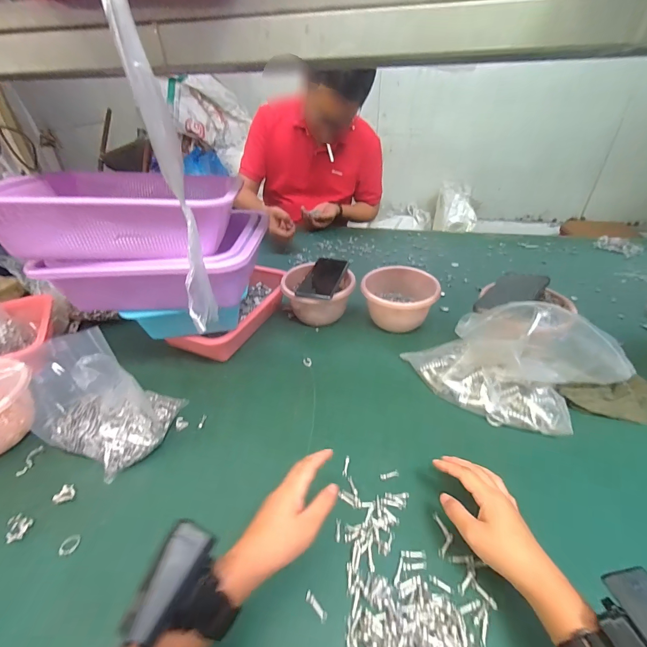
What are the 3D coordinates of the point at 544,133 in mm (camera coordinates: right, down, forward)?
(1047, -897, 1559)

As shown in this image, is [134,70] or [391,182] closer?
[134,70]

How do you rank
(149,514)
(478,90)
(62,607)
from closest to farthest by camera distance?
(62,607) < (149,514) < (478,90)

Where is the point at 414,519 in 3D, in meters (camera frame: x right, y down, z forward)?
(0.104, 0.224, 0.376)

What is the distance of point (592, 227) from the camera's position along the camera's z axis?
5.723ft

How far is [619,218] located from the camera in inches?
66.65

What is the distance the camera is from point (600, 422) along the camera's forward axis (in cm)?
47.6

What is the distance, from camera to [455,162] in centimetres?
169.6

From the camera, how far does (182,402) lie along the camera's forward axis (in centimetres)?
52.9

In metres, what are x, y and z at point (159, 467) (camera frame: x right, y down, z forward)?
(-0.220, 0.193, 0.442)

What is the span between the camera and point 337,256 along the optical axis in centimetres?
93.7

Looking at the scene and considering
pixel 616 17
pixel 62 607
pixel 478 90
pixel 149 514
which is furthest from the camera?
pixel 478 90

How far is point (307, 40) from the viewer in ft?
0.92

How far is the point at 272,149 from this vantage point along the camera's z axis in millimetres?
1062

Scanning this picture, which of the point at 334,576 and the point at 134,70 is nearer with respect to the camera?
the point at 134,70

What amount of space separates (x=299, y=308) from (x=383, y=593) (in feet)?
1.50

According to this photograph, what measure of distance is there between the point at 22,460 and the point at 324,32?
0.62 m

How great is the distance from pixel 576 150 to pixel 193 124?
6.114ft

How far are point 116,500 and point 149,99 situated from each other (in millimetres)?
436

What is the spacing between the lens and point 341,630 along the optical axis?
301 millimetres

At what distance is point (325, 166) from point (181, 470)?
995 millimetres

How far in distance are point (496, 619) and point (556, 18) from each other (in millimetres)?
504
